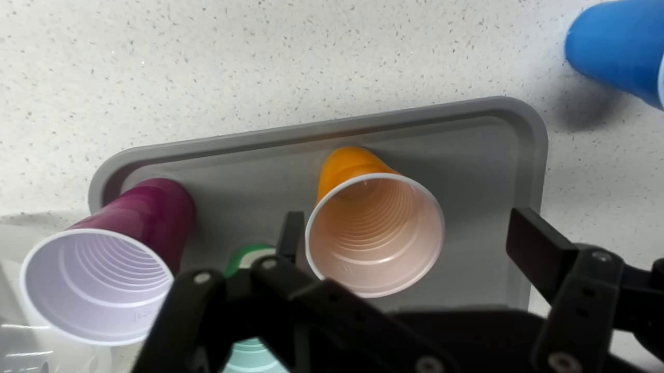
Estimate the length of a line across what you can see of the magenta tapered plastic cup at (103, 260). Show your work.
Physical span ~ 12.3 cm
Edges: (67, 335), (141, 182)
Span in pixels = sqrt((141 - 67)**2 + (335 - 182)**2) = 170 px
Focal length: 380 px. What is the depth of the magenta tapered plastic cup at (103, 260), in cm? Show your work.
Depth = focal length * physical span / span in pixels = 380 * 12.3 / 170 = 27.5 cm
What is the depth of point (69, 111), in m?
0.309
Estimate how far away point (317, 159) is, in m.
0.347
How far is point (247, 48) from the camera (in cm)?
30.5
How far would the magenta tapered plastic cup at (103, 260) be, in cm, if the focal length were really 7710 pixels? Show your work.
Depth = focal length * physical span / span in pixels = 7710 * 12.3 / 170 = 557.8 cm
